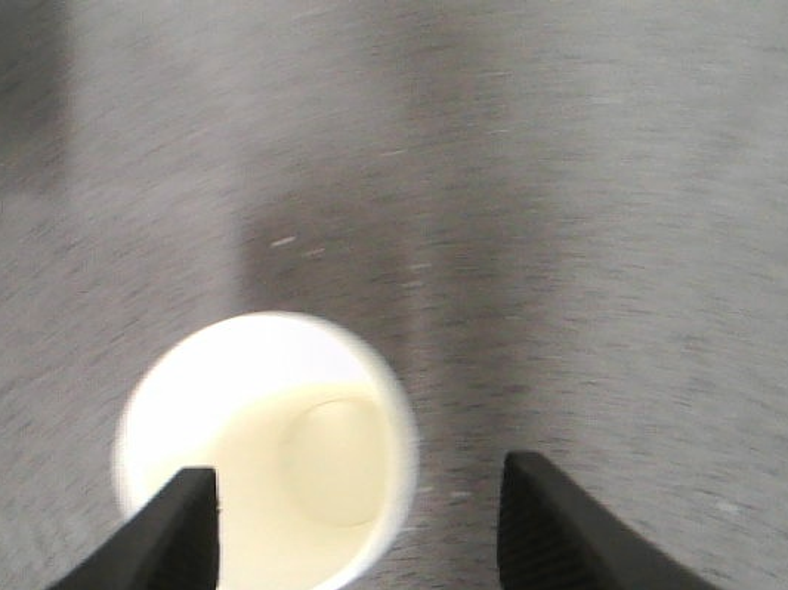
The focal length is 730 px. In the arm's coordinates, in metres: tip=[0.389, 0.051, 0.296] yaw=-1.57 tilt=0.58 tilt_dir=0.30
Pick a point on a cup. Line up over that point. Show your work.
Cup: at (278, 399)
Spot straight below the gripper: (436, 472)
Error right in the image ≈ -0.066 m
Error up in the image ≈ 0.031 m
Image right, in the arm's axes = (cos(yaw), sin(yaw)) = (cos(-1.57), sin(-1.57)) = (0.001, -1.000)
Image up, in the arm's axes = (-sin(yaw), cos(yaw)) = (1.000, 0.001)
Move = error right * image right + error up * image up = -0.066 * (0.001, -1.000) + 0.031 * (1.000, 0.001) = (0.031, 0.066) m
New position = tip + move = (0.389, 0.051) + (0.031, 0.066) = (0.420, 0.117) m
Distance to move = sqrt(0.031^2 + 0.066^2) = 0.073 m
Already lined up (within 0.02 m)? 0.073 >= 0.02, so no
